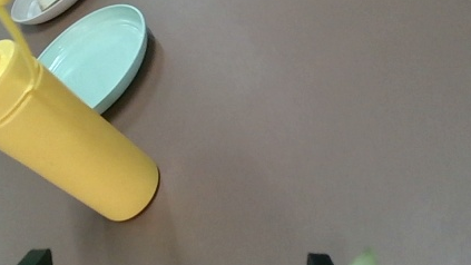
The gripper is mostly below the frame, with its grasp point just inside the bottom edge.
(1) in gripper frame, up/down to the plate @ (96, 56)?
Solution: Up: 0.077 m.
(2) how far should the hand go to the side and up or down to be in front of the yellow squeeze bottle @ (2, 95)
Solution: Left: 0.108 m; up: 0.056 m.
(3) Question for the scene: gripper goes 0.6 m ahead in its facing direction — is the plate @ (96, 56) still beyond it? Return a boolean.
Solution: False
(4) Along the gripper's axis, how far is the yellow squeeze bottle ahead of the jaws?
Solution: 0.090 m.
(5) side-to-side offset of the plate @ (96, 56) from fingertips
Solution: Left: 0.132 m.
